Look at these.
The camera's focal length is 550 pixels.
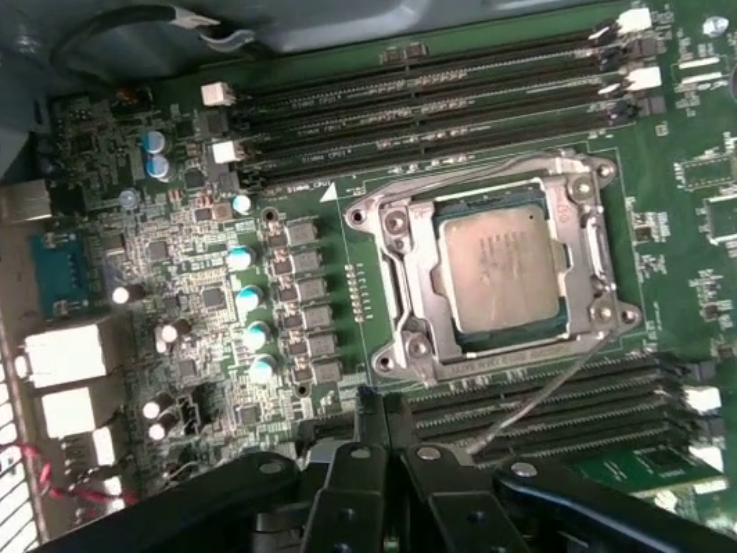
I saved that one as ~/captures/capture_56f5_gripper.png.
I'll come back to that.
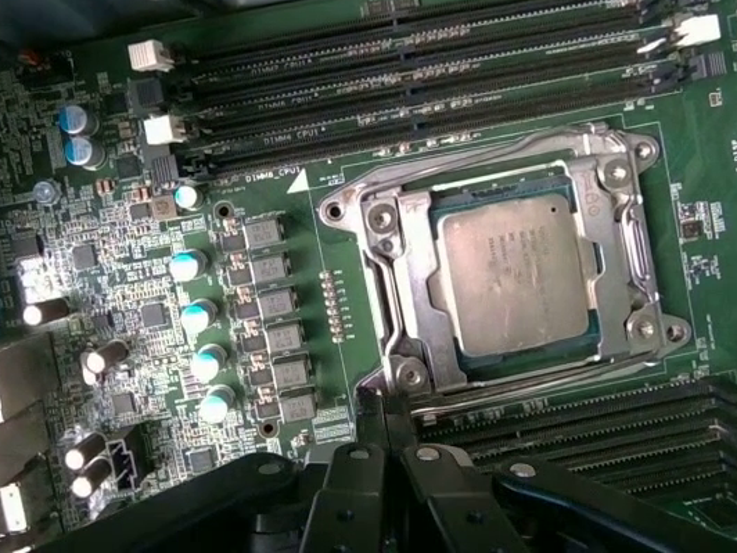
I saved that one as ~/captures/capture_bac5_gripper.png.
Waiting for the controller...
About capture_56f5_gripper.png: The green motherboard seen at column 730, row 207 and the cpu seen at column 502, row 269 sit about 4 in from each other.
